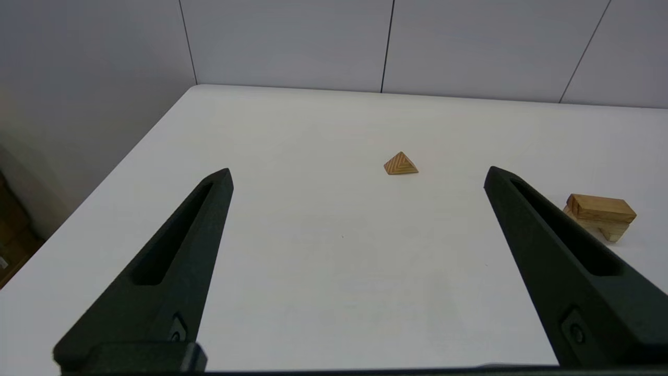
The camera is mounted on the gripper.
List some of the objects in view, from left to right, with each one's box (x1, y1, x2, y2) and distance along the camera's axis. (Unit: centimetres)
1. small wooden pyramid: [384, 151, 419, 175], 48.8 cm
2. wooden block: [564, 194, 636, 242], 38.4 cm

